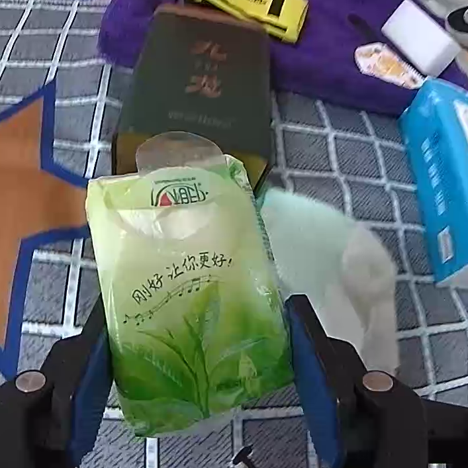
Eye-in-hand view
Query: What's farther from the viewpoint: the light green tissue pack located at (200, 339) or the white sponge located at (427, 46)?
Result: the white sponge
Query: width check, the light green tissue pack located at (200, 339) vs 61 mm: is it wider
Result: no
